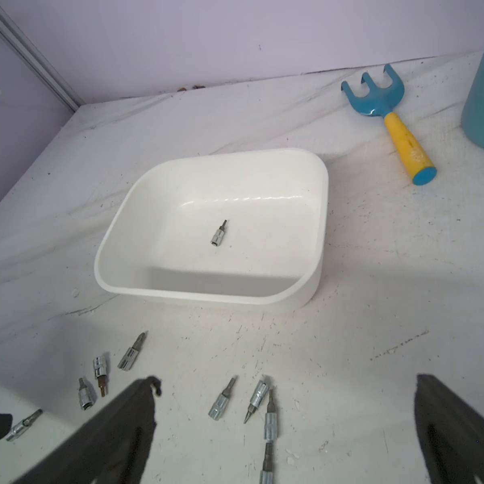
Hit the yellow handle sideways toward the farthest side edge of the frame. Which way is that, left or right? Answer in JSON.
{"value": "left"}
Swinging the camera left or right: which one points it more at the yellow handle? Answer in JSON.
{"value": "right"}
